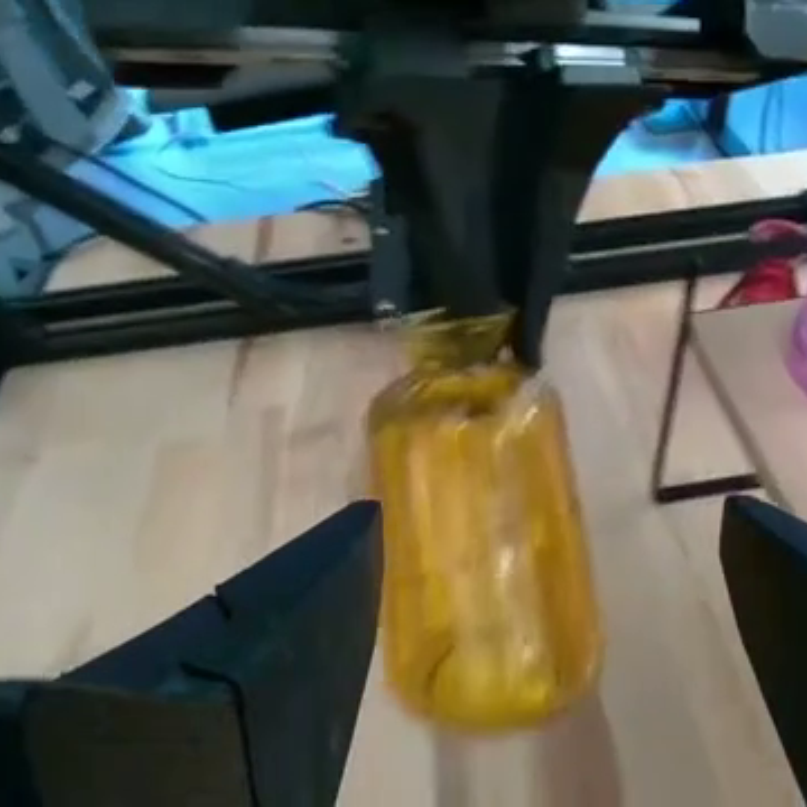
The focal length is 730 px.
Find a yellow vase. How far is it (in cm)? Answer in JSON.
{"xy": [489, 604], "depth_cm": 19.5}
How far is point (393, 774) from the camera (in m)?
0.348
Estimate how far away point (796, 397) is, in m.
0.305
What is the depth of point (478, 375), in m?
0.189
